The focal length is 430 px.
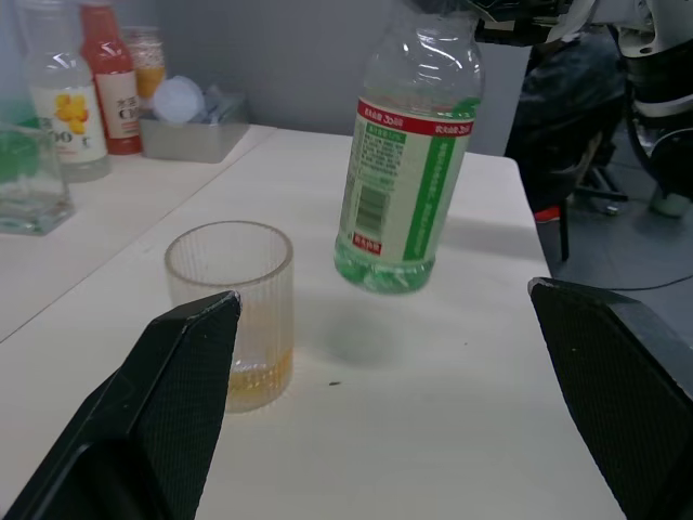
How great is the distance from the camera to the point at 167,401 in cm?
6.3

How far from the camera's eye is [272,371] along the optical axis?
0.25 m

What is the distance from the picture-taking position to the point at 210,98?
2.263ft

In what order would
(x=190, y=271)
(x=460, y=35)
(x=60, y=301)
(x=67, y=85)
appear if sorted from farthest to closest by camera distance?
1. (x=67, y=85)
2. (x=60, y=301)
3. (x=190, y=271)
4. (x=460, y=35)

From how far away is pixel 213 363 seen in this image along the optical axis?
3.24 inches

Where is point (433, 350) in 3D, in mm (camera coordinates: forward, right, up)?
(303, 62, -63)

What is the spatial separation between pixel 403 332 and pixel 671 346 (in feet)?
0.84

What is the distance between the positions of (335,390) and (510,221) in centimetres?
32.2

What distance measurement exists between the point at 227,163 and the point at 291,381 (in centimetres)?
39.4

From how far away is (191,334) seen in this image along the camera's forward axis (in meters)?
0.07

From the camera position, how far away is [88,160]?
48.9 cm

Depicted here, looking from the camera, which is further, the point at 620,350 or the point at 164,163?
the point at 164,163

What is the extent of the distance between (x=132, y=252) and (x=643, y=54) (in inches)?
17.37

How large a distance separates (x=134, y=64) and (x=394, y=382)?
0.59 metres

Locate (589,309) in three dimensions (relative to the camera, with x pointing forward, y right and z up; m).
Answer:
(0.077, 0.044, -0.009)

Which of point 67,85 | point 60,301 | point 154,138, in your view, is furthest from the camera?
point 154,138

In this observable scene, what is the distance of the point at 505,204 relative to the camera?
1.754ft

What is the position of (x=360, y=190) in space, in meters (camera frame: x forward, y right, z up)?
(0.238, 0.008, 0.039)

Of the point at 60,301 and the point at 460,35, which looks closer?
the point at 460,35

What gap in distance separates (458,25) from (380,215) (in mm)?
100

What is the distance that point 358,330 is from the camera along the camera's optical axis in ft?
1.04

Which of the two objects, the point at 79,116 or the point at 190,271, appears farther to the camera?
the point at 79,116

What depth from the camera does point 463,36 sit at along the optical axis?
0.658ft
